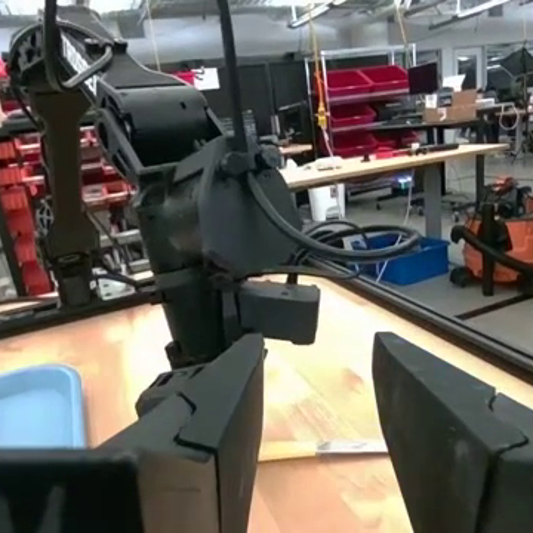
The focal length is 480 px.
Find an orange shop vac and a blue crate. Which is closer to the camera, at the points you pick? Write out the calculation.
Orange shop vac: at (507, 250), depth ~ 245.8 cm
Blue crate: at (421, 265), depth ~ 288.2 cm
Compare the depths: 245.8 < 288.2
Answer: orange shop vac
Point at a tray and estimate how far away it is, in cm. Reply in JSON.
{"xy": [28, 400], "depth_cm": 50.0}
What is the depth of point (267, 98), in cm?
420.3
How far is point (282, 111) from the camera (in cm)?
401.8
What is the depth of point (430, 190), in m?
3.236
